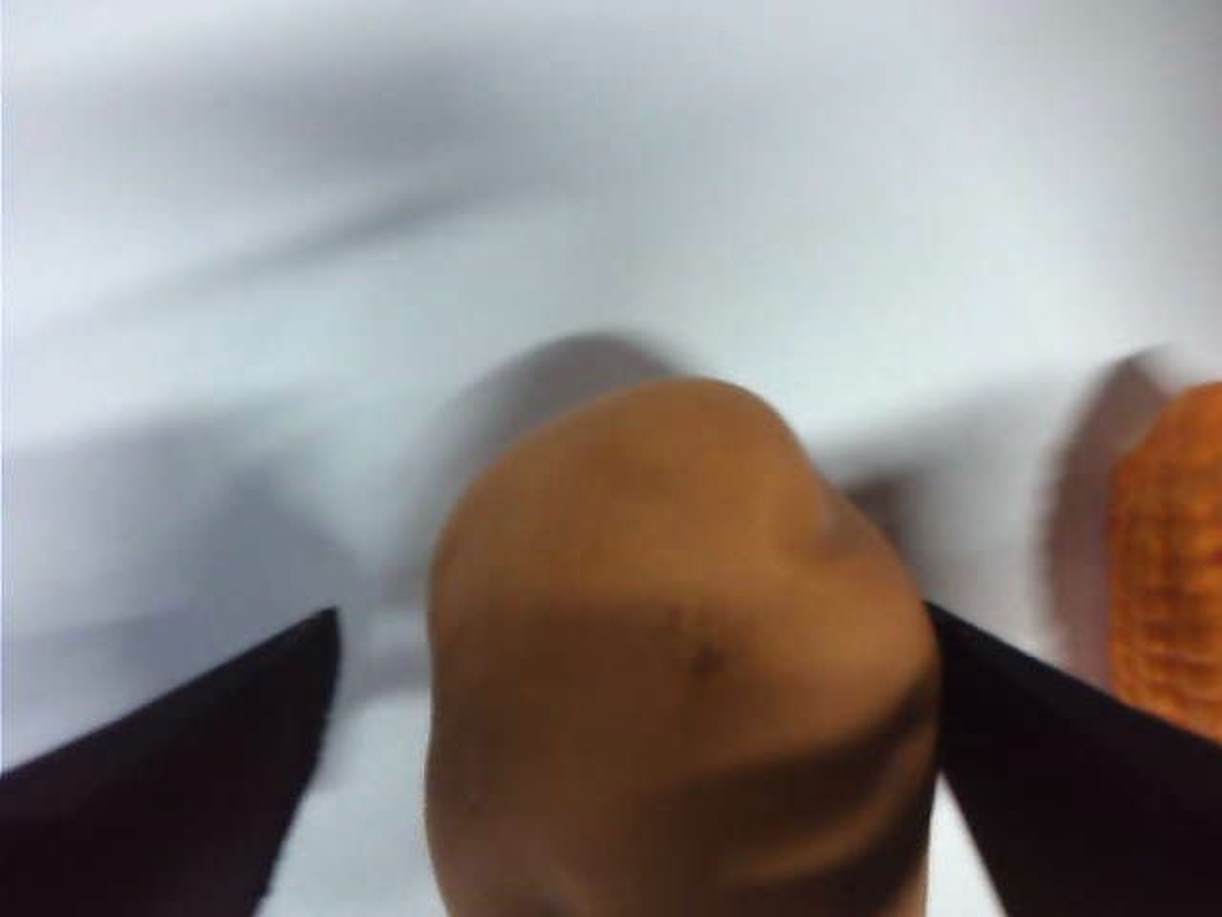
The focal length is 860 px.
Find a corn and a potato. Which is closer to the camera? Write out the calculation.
Corn: pixel (1165, 520), depth ≈ 13.9 cm
Potato: pixel (684, 650), depth ≈ 9.1 cm
Comparison: 9.1 < 13.9
Closer to the camera: potato
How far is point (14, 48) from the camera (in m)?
0.151
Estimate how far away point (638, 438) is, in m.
0.104
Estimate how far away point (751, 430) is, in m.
0.107
